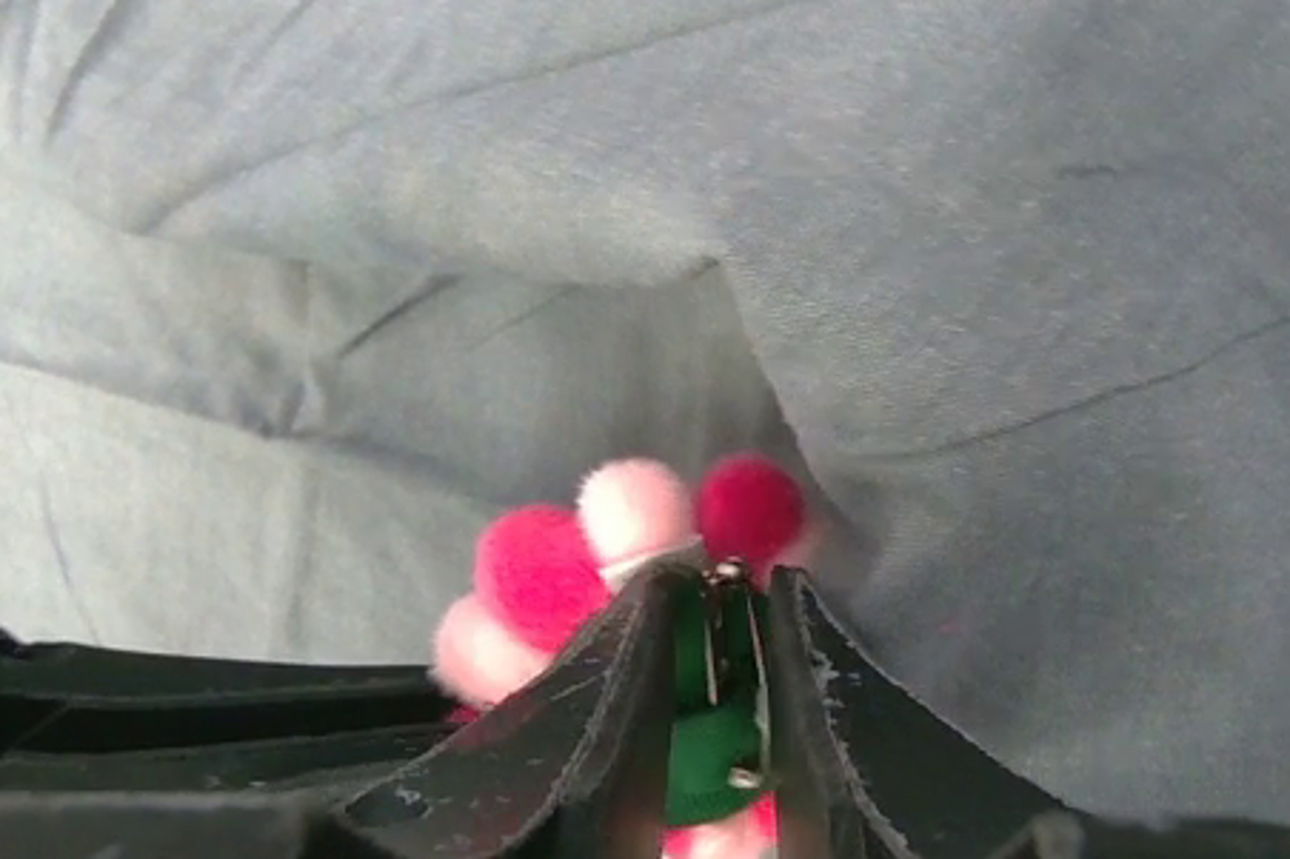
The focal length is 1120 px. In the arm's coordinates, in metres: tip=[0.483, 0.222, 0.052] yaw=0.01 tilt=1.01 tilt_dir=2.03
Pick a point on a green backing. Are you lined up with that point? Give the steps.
Green backing: pixel (714, 726)
Spot straight below the gripper: (719, 586)
Offset right in the picture ≈ 0.002 m
Offset up in the picture ≈ -0.018 m
Picture right, in the arm's axes = (cos(yaw), sin(yaw)) = (cos(0.01), sin(0.01)) = (1.000, 0.010)
Picture up, in the arm's axes = (-sin(yaw), cos(yaw)) = (-0.010, 1.000)
Move = offset right × picture right + offset up × picture up = 0.002 × (1.000, 0.010) + (-0.018) × (-0.010, 1.000) = (0.002, -0.018) m
Goal = tip + move = (0.483, 0.222) + (0.002, -0.018) = (0.485, 0.204) m
Distance to move = √(0.002² + (-0.018)²) = 0.018 m
Lined up (within 0.02 m)? 0.018 < 0.02, so yes
